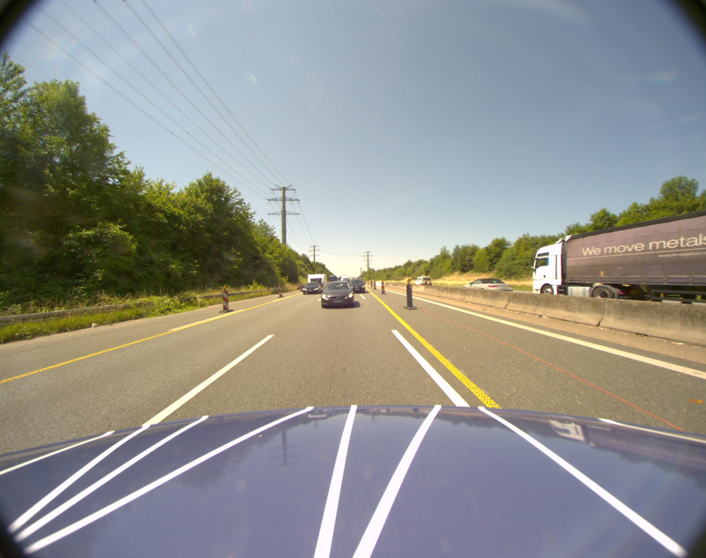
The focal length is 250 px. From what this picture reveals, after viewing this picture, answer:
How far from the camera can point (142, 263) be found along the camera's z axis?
56.4 feet

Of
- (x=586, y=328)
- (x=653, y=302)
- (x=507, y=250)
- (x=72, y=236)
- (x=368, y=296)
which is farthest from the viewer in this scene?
(x=507, y=250)

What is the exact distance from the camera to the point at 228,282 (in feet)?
94.6

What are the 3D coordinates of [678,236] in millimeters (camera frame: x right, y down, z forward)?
(13255, -1830, 10149)

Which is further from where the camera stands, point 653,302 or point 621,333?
point 653,302

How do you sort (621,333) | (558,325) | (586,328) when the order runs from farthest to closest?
(558,325) → (586,328) → (621,333)

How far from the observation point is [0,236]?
11756 millimetres

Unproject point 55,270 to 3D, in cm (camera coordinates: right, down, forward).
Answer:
(-1616, -58, 1341)

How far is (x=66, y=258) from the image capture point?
1341 centimetres

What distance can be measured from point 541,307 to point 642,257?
7183 millimetres

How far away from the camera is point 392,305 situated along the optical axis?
49.6 ft

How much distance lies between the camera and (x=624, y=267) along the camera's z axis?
39.6 ft

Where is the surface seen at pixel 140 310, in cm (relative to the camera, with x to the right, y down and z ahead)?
(-1092, 148, 1265)

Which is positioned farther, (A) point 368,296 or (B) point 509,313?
(A) point 368,296

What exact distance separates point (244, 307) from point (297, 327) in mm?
9639

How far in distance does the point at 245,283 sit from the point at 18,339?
80.8 ft

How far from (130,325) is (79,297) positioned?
4.53 meters

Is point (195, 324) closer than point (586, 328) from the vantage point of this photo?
No

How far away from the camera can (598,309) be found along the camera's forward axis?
6.95 m

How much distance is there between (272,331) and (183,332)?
343 cm

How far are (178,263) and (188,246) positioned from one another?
4.79 meters

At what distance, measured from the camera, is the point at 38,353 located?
22.2ft

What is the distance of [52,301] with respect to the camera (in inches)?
439
